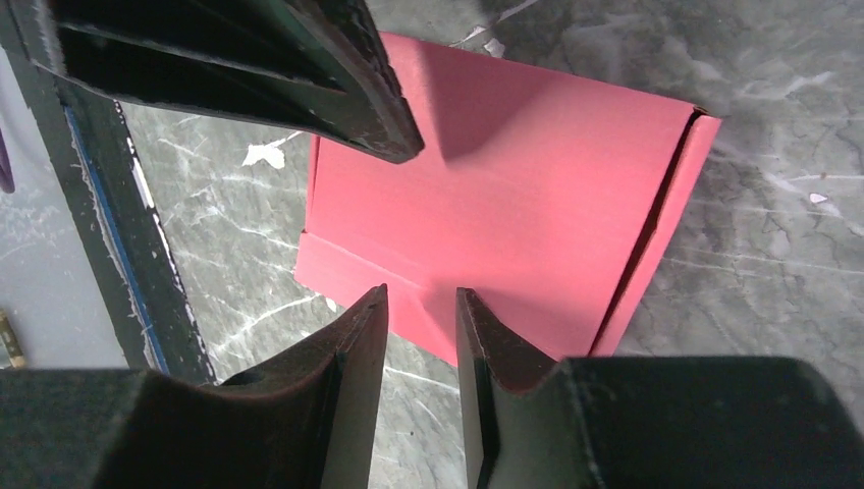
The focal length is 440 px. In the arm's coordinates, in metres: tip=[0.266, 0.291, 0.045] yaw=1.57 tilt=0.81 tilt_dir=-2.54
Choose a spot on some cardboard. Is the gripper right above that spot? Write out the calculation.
Cardboard: pixel (529, 211)
Going straight down, the gripper lands at: (439, 289)
Gap right in the picture ≈ 0.032 m
Gap up in the picture ≈ 0.031 m
Picture right, in the arm's axes = (cos(yaw), sin(yaw)) = (cos(1.57), sin(1.57)) = (0.001, 1.000)
Picture up, in the arm's axes = (-sin(yaw), cos(yaw)) = (-1.000, 0.001)
Move = gap right * picture right + gap up * picture up = 0.032 * (0.001, 1.000) + 0.031 * (-1.000, 0.001) = (-0.031, 0.032) m
Target = tip + move = (0.266, 0.291) + (-0.031, 0.032) = (0.235, 0.323) m
Distance to move = sqrt((-0.031)^2 + 0.032^2) = 0.045 m
Lined up (within 0.02 m)? 0.045 >= 0.02, so no
